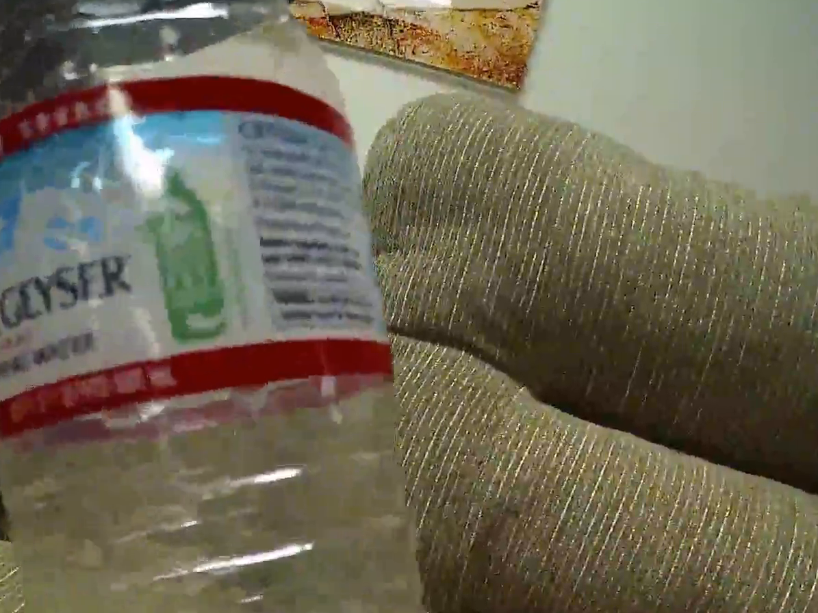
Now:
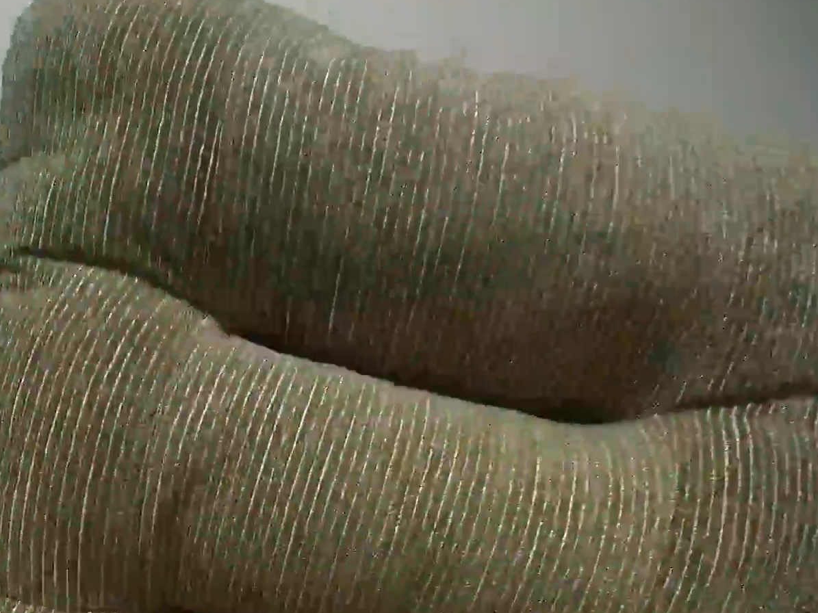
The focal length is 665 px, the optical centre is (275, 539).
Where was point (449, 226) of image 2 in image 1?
[733, 326]
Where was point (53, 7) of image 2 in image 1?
[413, 132]
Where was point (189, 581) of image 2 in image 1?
[492, 594]
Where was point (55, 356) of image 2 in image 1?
[409, 411]
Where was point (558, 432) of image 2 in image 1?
[814, 502]
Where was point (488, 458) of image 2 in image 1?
[754, 519]
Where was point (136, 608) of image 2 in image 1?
[444, 611]
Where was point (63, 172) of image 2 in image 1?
[421, 268]
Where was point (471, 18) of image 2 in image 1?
[742, 108]
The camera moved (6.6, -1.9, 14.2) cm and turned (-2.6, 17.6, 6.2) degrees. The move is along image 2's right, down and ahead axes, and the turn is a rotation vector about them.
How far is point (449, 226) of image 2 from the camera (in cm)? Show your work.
In image 1: (733, 326)
Lens distortion: too large to triangulate
Depth by eye ≈ 41.2 cm
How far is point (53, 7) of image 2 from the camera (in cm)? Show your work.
In image 1: (413, 132)
Lens distortion: too large to triangulate
Depth by eye ≈ 43.1 cm
